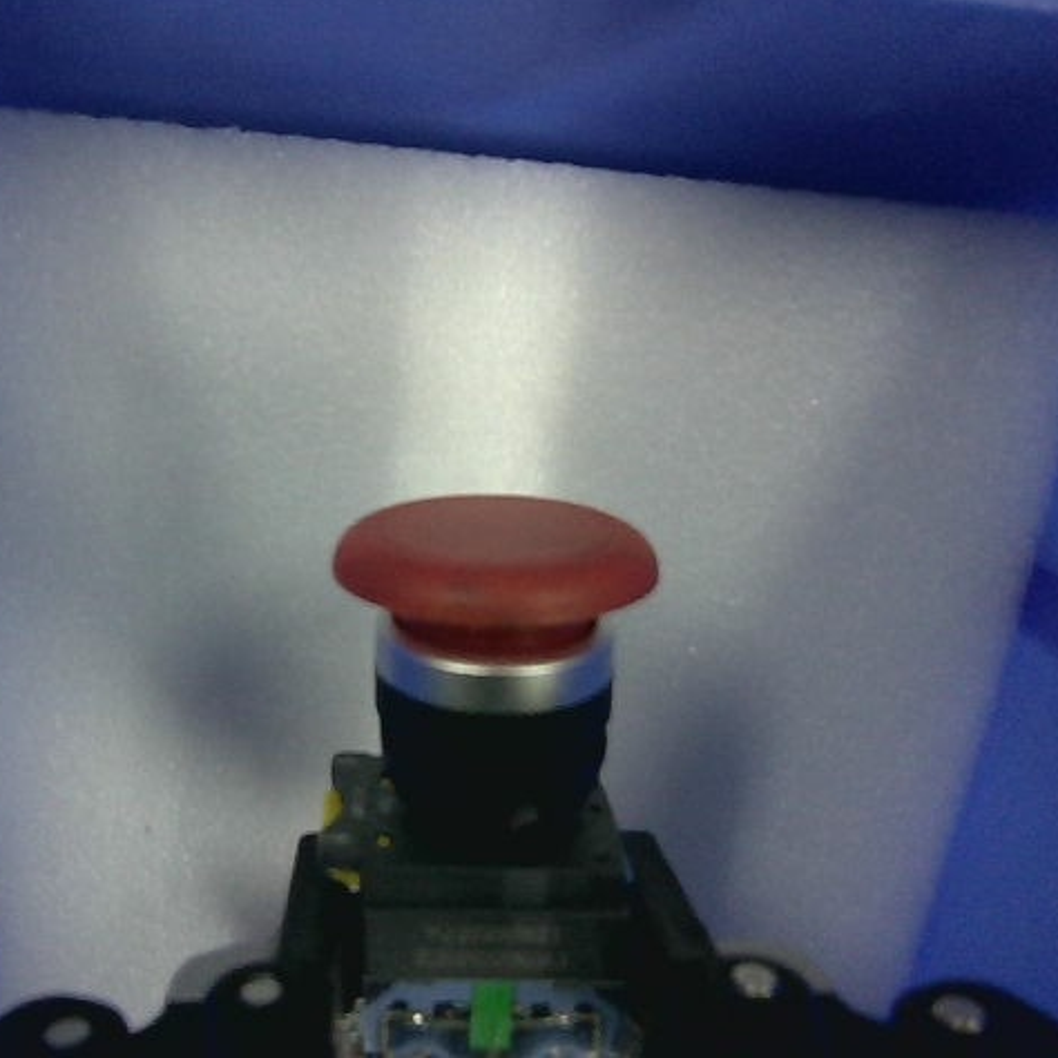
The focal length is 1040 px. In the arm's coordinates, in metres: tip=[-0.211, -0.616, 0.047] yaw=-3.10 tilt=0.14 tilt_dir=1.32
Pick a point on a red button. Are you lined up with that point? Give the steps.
Red button: at (507, 579)
Spot straight below the gripper: (470, 788)
Error right in the image ≈ 0.003 m
Error up in the image ≈ 0.056 m
Image right, in the arm's axes = (cos(yaw), sin(yaw)) = (cos(-3.10), sin(-3.10)) = (-0.999, -0.042)
Image up, in the arm's axes = (-sin(yaw), cos(yaw)) = (0.042, -0.999)
Move = error right × image right + error up × image up = 0.003 × (-0.999, -0.042) + 0.056 × (0.042, -0.999) = (-0.001, -0.056) m
New position = tip + move = (-0.211, -0.616) + (-0.001, -0.056) = (-0.212, -0.672) m
Length of the move = √((-0.001)² + (-0.056)²) = 0.056 m
Lined up (within 0.02 m)? 0.056 ≥ 0.02, so no
